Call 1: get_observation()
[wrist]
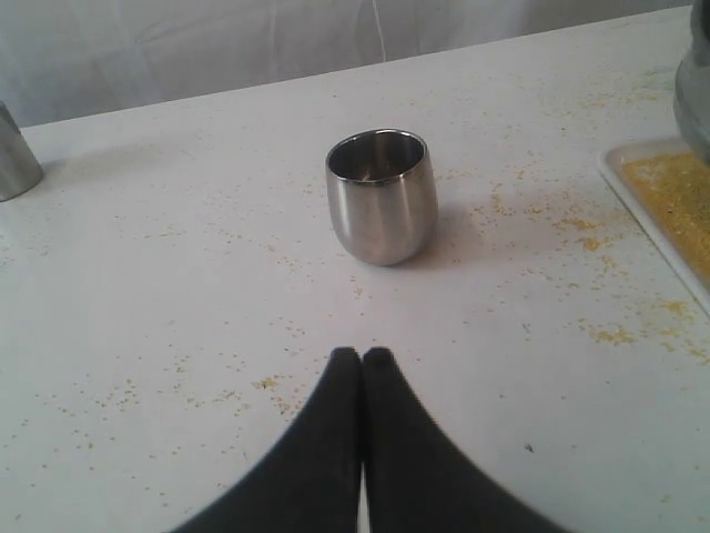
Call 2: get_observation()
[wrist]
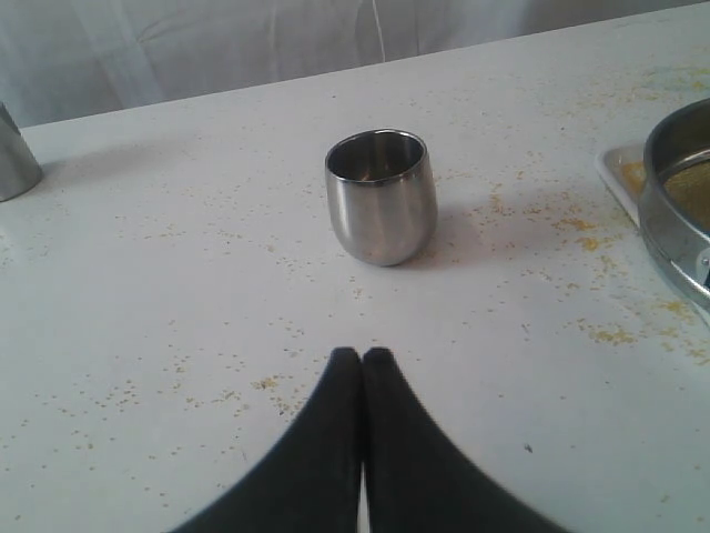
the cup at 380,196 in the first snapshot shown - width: 6.9 centimeters
